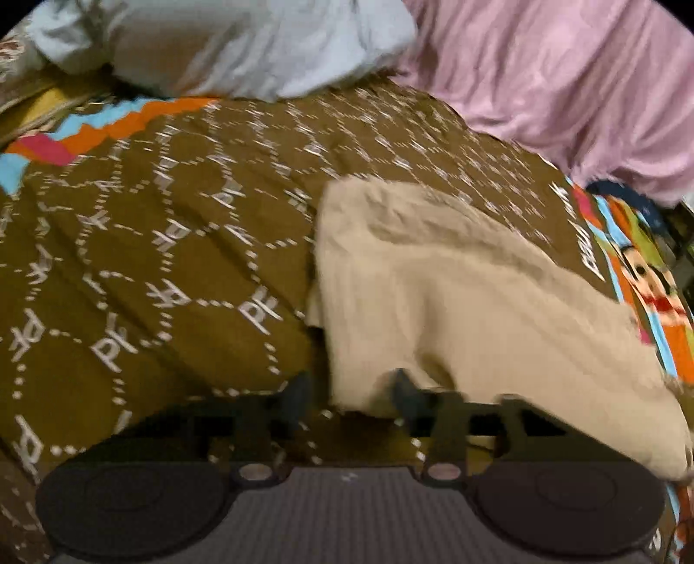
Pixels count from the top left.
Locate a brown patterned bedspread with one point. (x=152, y=243)
